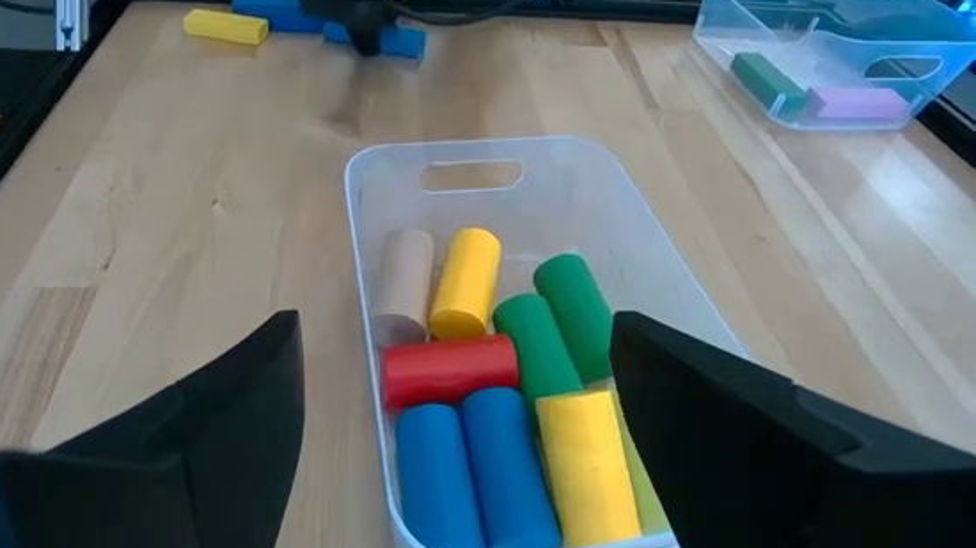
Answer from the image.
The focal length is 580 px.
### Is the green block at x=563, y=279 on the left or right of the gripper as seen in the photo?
right

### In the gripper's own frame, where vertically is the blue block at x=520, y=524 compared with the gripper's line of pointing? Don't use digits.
eleven centimetres down

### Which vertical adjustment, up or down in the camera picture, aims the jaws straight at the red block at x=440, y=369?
down

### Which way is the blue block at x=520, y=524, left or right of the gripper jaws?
right

